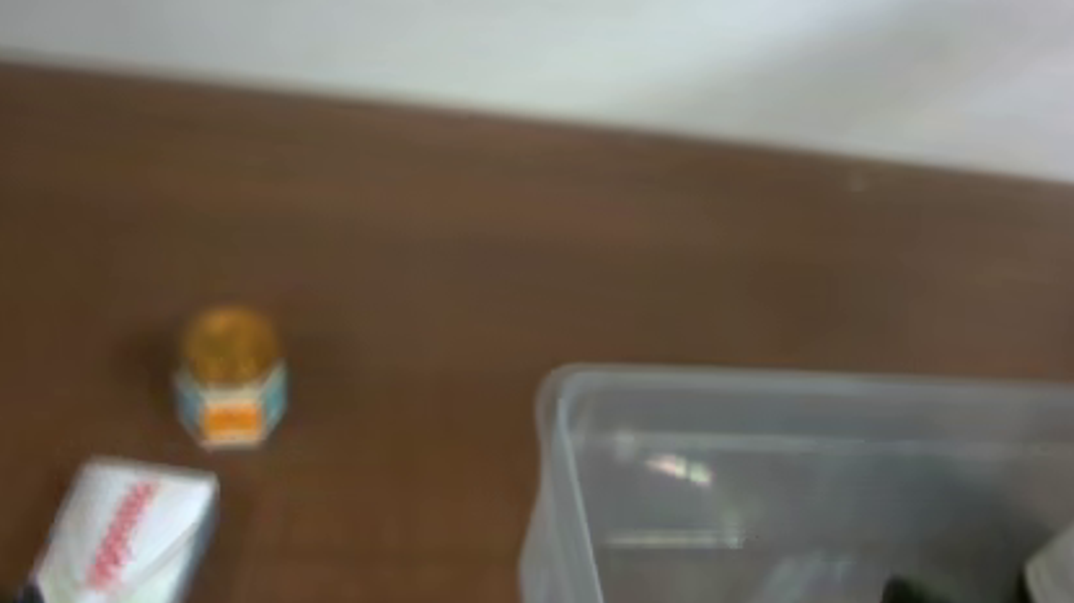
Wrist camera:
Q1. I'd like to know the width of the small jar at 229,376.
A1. About 0.043 m, judging by the image.

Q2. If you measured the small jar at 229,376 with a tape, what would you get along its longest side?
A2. That's around 0.060 m.

